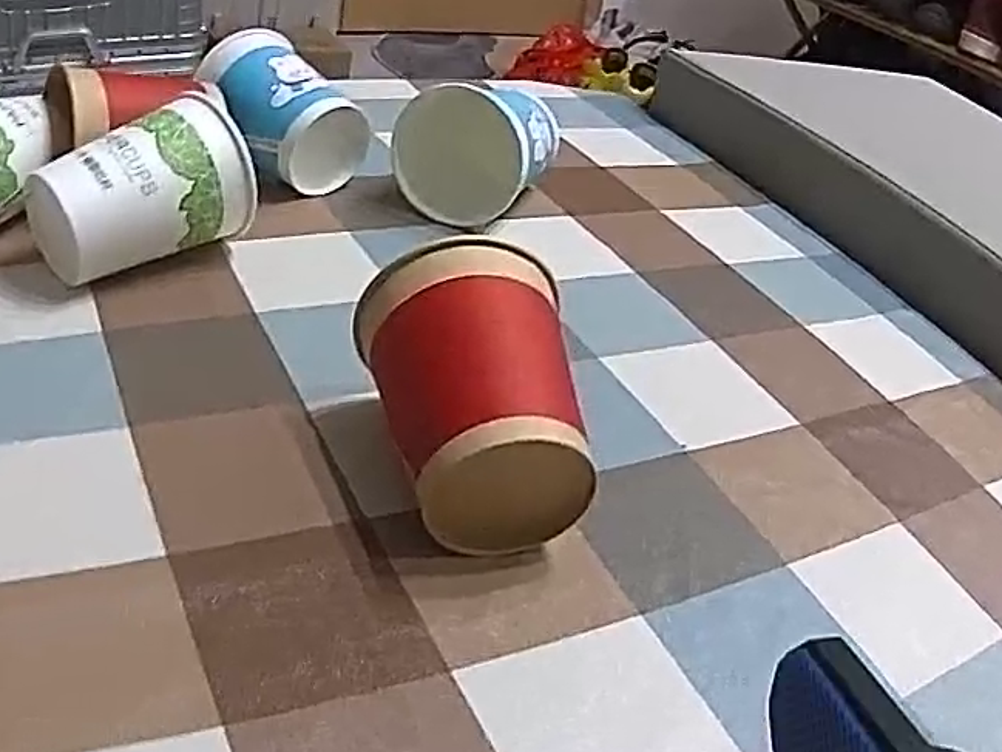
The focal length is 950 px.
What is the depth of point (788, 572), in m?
0.291
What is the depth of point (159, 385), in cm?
34.0
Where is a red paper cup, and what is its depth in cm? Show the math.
Position in the image: (463, 351)
Endpoints: (430, 246), (543, 544)
Size in the image = √((543 − 430)² + (544 − 246)²) = 319 px
Physical size ≈ 10.0 cm
Depth = focal length × physical size / size in the image = 950 × 10.0 / 319 = 29.8 cm
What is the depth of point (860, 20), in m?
1.432
